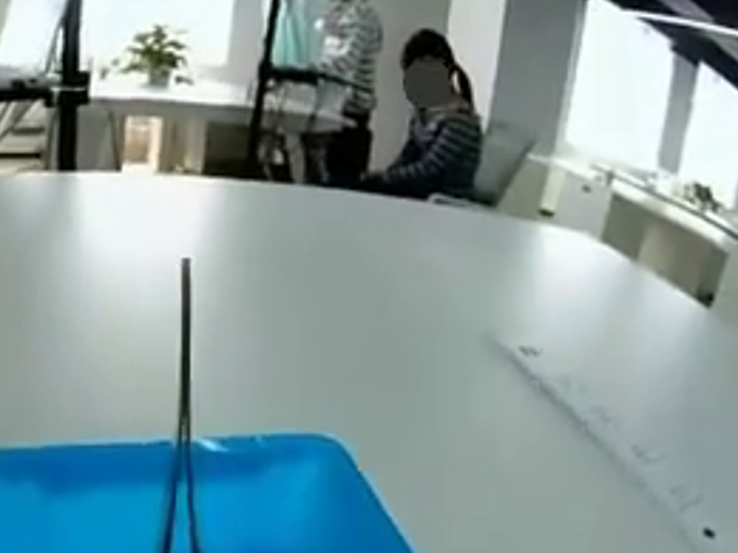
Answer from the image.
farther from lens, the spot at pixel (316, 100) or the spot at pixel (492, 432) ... the spot at pixel (316, 100)
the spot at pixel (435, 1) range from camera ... 447.1 centimetres
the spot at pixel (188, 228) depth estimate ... 54.2 centimetres
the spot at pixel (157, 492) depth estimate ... 16.2 centimetres
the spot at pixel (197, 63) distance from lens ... 394.4 centimetres
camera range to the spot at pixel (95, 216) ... 53.1 centimetres
